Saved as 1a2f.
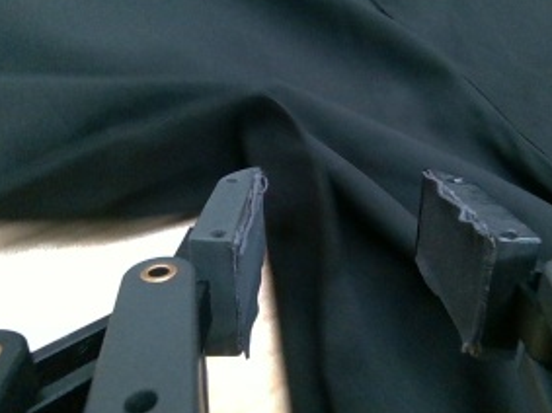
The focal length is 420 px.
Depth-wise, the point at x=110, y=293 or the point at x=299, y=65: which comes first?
The point at x=110, y=293, it seems.
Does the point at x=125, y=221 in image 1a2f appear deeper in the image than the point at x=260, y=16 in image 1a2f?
No
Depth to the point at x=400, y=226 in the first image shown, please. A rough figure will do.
I'd estimate 157mm.
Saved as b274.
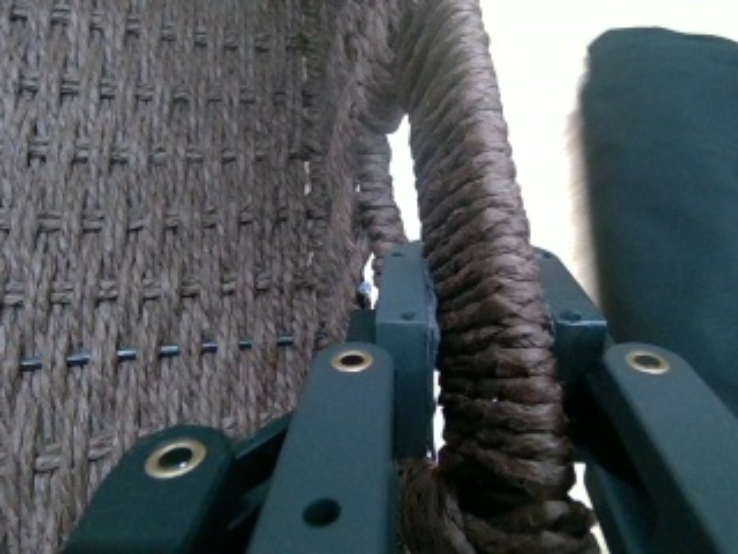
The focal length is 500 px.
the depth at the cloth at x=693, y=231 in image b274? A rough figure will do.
204mm or so.
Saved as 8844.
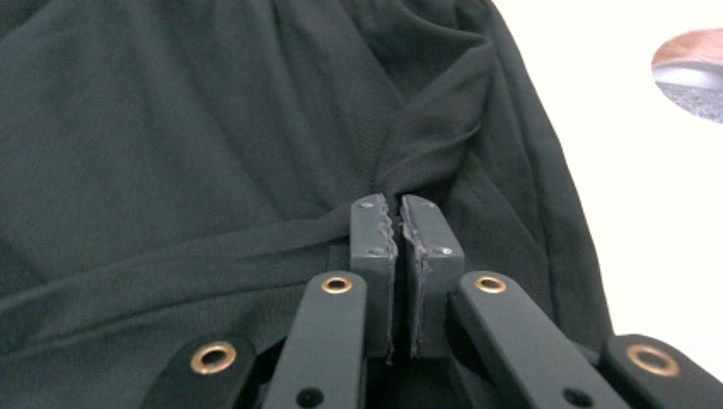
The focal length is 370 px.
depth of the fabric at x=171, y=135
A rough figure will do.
Roughly 149mm.
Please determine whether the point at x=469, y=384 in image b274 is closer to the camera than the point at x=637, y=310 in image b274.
Yes
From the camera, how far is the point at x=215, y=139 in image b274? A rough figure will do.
I'd estimate 199mm.
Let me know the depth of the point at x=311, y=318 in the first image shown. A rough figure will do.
The point at x=311, y=318 in the first image shown sits about 137mm away.
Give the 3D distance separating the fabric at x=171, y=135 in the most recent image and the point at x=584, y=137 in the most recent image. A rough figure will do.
They're about 156mm apart.
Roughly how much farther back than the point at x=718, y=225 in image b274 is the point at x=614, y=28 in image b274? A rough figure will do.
It's 61mm farther away.
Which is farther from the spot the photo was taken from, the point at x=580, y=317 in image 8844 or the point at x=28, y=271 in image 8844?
That's the point at x=28, y=271 in image 8844.
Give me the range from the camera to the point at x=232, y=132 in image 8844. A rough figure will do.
Its depth is about 152mm.
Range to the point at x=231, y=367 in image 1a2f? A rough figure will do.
Its depth is about 142mm.
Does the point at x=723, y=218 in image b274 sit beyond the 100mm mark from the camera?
Yes
